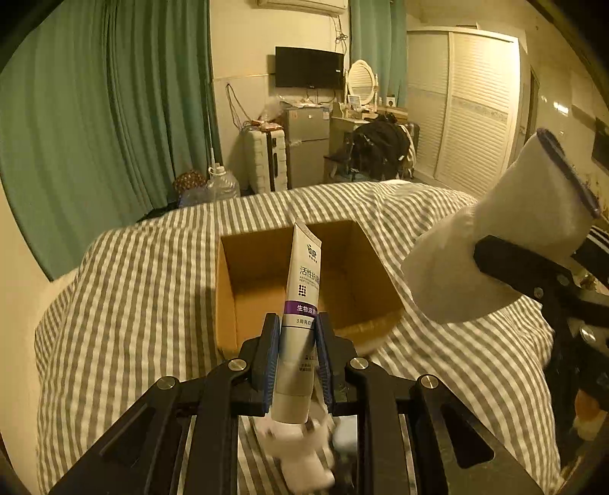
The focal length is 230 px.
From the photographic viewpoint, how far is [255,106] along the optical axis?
178.2cm

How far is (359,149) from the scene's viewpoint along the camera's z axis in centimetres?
132.5

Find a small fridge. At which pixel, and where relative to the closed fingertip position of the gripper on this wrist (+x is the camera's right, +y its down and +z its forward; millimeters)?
[306,149], offset (93, -995, 1727)

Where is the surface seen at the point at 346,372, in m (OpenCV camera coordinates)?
(0.018, 0.041, 0.077)

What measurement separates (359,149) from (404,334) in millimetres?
1316

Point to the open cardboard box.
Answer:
(228, 289)

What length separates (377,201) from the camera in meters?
0.521

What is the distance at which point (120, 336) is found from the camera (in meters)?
0.239

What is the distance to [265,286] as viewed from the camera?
402 millimetres

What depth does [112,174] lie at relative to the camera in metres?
1.269

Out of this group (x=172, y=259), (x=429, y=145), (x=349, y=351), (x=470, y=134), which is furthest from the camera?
(x=429, y=145)

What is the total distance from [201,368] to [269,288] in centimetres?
17.7

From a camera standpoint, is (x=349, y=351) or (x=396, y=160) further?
(x=396, y=160)

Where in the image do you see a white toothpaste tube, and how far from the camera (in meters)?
(300, 304), 0.115 meters

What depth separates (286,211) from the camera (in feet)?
1.744

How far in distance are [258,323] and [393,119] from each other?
5.293 ft

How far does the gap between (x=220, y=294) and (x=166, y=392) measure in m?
0.222

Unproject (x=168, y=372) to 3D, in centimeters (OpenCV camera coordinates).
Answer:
(-16.7, 14.6, 24.8)

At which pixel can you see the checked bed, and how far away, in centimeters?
[133, 304], 28.6 centimeters

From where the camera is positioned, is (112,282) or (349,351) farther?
(112,282)

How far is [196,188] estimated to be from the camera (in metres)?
1.864
